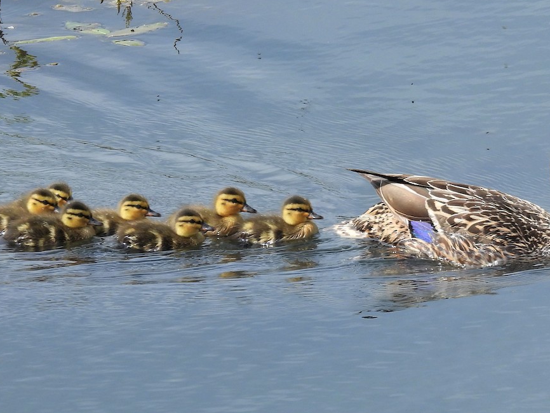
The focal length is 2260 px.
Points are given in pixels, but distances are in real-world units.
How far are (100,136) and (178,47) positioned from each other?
251cm

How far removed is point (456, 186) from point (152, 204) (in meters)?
2.00

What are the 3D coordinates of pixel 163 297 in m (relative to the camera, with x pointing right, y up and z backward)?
(-0.54, -0.44, -10.98)

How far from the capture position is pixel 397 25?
17024mm

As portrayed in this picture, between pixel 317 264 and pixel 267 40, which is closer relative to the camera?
pixel 317 264

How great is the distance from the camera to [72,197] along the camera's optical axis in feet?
44.6

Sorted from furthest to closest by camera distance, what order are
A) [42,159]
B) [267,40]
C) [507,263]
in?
[267,40] > [42,159] > [507,263]

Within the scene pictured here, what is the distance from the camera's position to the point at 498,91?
49.0 feet

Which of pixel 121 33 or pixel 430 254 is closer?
pixel 430 254

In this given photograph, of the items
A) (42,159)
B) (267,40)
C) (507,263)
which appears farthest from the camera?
(267,40)

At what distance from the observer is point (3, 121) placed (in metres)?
15.2

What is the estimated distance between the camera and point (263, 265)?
1209cm

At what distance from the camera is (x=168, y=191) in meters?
13.8

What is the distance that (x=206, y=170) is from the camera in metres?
14.1

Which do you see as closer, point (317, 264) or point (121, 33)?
point (317, 264)

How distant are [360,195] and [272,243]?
1.18 meters

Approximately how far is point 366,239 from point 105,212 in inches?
58.9

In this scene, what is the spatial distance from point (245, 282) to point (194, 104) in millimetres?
4100

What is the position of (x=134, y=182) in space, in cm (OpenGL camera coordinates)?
(-86, 15, -1388)

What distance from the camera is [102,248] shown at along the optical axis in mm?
12622

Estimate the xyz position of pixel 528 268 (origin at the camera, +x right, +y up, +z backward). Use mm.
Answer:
(1329, -324, -11834)

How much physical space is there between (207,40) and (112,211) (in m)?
4.38

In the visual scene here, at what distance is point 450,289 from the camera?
11.2 meters
